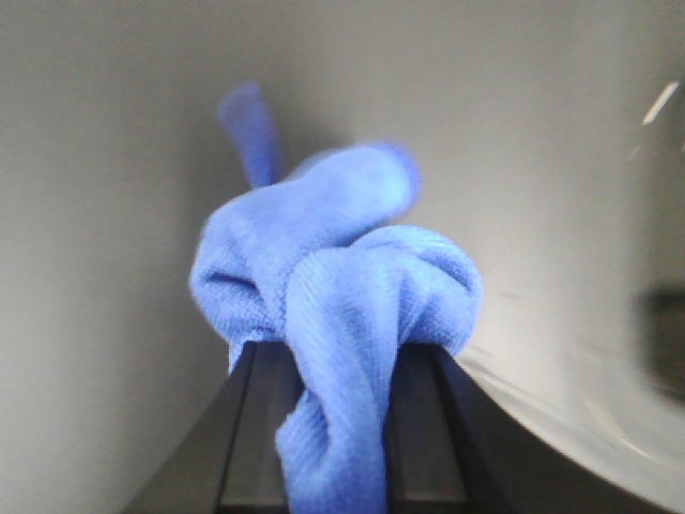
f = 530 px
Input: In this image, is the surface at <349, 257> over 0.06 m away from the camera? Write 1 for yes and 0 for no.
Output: 1
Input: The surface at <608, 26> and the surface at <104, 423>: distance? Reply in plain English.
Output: The surface at <608, 26> and the surface at <104, 423> are 0.321 m apart.
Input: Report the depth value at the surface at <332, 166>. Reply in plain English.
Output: The range from the camera to the surface at <332, 166> is 0.139 m.
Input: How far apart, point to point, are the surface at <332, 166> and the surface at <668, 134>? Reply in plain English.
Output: Going straight from the surface at <332, 166> to the surface at <668, 134> covers 0.215 m.
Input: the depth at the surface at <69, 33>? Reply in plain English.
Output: In camera coordinates, the surface at <69, 33> has a depth of 0.273 m.
